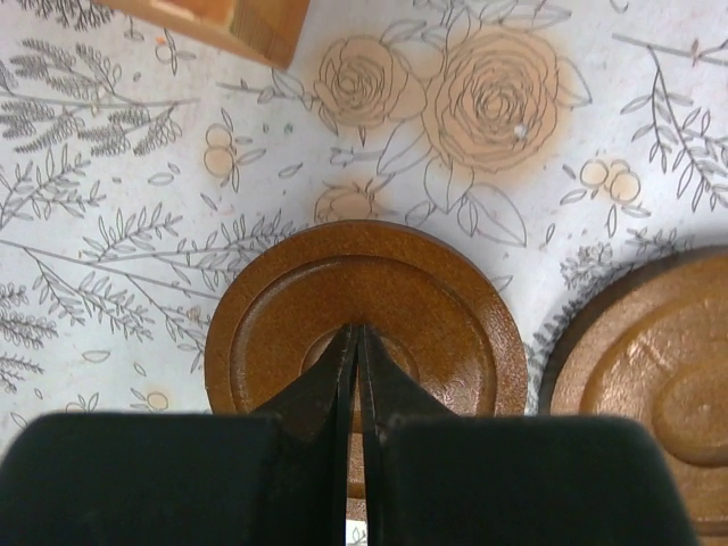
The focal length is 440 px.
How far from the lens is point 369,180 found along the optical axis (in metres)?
0.142

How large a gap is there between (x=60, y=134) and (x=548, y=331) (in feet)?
0.584

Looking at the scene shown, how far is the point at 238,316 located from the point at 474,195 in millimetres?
86

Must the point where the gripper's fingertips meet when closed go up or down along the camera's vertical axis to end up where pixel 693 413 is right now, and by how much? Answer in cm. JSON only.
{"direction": "down", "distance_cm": 2.6}

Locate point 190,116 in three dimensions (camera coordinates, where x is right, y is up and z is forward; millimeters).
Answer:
(-57, 53, 142)

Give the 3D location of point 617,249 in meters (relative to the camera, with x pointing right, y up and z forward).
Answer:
(0.079, 0.009, 0.139)

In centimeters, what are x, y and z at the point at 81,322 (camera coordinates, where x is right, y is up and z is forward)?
(-10.8, -1.7, 16.7)

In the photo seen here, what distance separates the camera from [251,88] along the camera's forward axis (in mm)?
138

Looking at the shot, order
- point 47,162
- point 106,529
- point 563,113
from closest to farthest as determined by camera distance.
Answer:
1. point 106,529
2. point 563,113
3. point 47,162

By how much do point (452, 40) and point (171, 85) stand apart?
8.9 centimetres

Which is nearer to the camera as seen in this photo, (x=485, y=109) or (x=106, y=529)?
(x=106, y=529)

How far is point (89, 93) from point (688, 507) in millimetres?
245

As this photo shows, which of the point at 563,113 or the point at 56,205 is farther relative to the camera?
the point at 56,205

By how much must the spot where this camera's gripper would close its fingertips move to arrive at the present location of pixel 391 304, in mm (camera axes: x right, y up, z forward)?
(12, 10, -6)

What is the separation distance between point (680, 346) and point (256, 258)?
13.7 cm

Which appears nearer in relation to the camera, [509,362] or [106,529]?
[106,529]

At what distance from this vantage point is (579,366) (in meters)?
0.139

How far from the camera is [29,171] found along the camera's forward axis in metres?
0.153

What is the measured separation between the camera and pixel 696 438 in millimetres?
146

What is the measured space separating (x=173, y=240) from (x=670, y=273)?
0.525 ft

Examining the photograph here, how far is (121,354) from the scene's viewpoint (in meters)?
0.168

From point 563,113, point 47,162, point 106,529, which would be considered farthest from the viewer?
point 47,162

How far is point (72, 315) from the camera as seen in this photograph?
166mm

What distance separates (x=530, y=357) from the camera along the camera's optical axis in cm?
15.2

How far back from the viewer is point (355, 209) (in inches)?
5.70

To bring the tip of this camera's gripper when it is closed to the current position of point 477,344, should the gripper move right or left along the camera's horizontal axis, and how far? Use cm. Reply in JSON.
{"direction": "right", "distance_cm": 4.0}

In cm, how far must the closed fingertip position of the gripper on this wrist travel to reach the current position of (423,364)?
2.5
